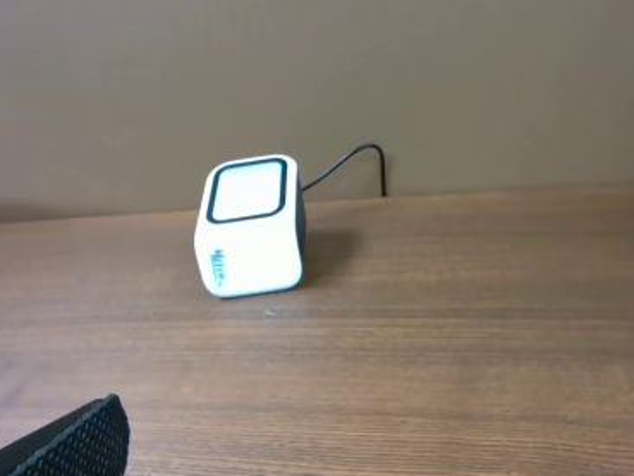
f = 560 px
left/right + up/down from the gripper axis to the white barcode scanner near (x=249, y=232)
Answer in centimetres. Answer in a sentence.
Aligning the claw with the white barcode scanner near (x=249, y=232) in the end effector's frame takes 12.5 cm to the left and 13.2 cm down.
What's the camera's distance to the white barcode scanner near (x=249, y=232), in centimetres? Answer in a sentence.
The picture puts the white barcode scanner near (x=249, y=232) at a depth of 47.4 cm.
